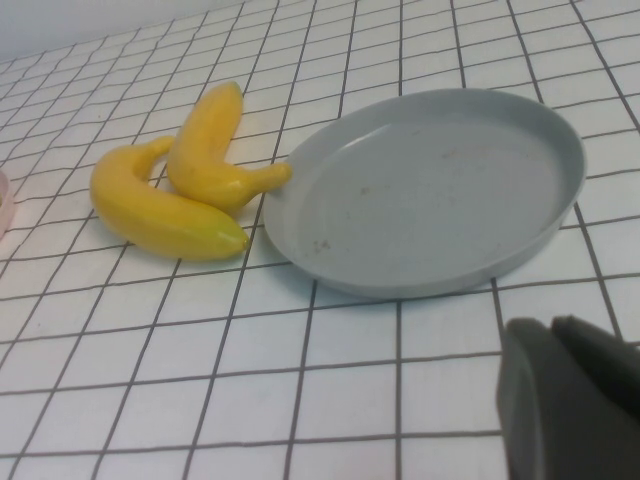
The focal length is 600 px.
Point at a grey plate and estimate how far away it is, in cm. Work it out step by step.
Location: (430, 195)
Edges: (264, 222), (585, 166)
Span in the image = sqrt((585 - 264)^2 + (222 - 166)^2) = 326 px
True span: about 18.6 cm
Distance from the camera = focal length * true span / span in the image = 600 * 18.6 / 326 = 34.2 cm
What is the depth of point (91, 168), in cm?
53.3
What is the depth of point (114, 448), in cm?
30.3
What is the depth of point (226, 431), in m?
0.290
